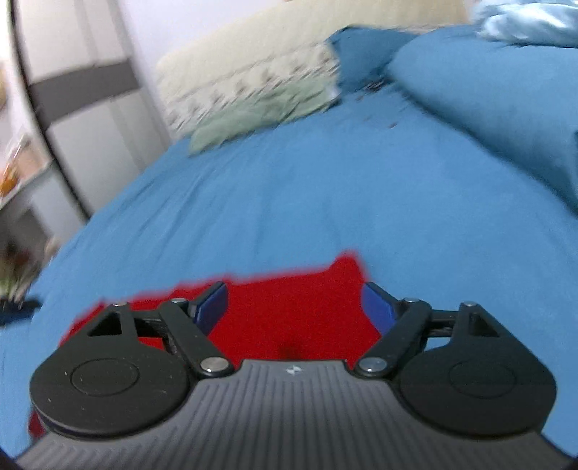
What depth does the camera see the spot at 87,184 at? about 1.012 m
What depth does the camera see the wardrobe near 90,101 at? about 1.024 m
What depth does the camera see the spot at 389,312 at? about 0.097 m
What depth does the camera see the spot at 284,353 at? about 0.199 m
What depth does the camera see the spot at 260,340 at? about 0.217 m
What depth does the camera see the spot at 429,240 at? about 0.246 m
